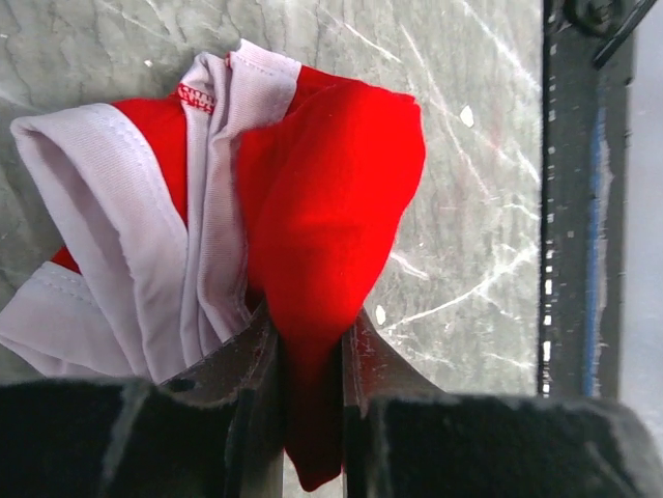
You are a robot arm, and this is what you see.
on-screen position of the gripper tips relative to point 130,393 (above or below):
above
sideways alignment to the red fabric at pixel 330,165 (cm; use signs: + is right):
0.5
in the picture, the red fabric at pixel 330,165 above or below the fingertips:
above
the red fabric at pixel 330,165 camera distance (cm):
10.4
